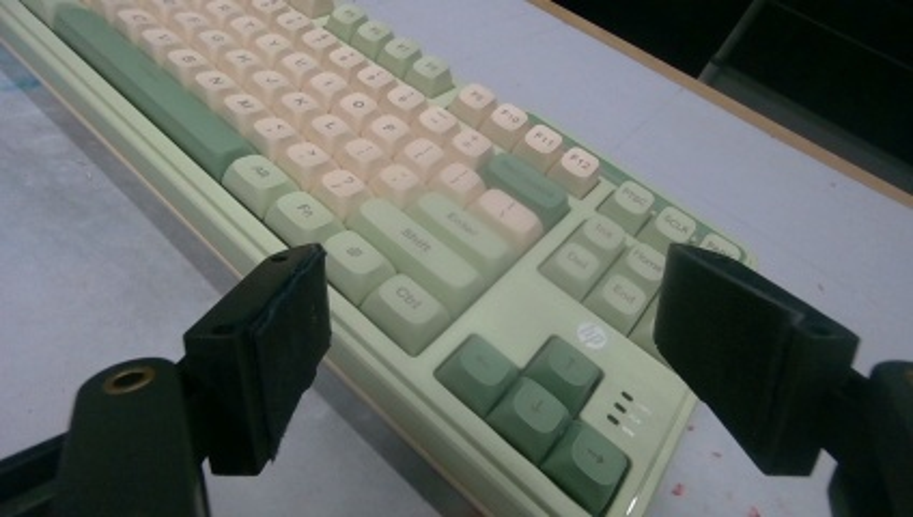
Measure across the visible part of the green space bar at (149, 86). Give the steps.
Actual span ≈ 1.8 cm
Edge pixels: (134, 104), (164, 71)
Span in the image = √((164 - 134)² + (104 - 71)²) = 45 px
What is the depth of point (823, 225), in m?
0.297
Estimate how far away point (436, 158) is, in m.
0.186
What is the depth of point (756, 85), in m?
1.417
